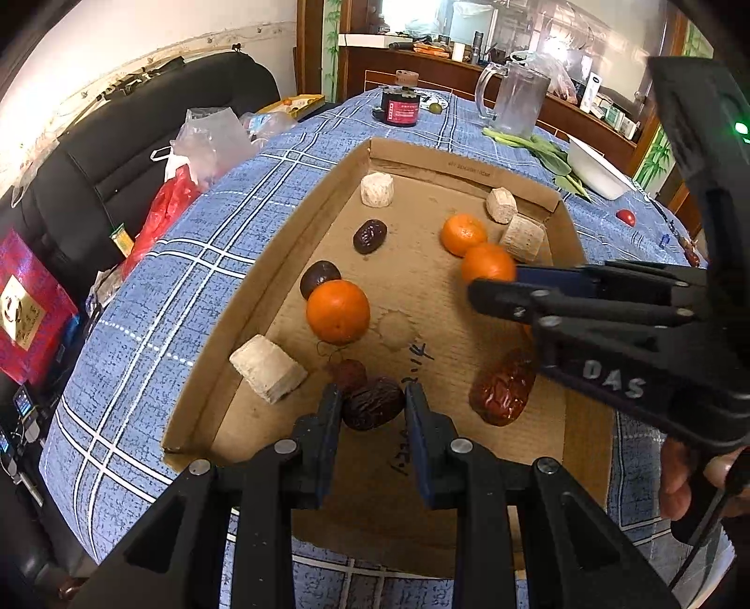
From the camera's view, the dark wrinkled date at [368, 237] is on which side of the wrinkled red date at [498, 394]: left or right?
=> left
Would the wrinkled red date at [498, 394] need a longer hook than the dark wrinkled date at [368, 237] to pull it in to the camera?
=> no
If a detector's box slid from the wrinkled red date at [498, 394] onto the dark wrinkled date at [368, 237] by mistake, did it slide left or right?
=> left
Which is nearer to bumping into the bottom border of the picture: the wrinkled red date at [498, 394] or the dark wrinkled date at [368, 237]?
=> the wrinkled red date
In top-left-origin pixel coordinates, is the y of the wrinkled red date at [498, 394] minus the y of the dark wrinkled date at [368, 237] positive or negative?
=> positive
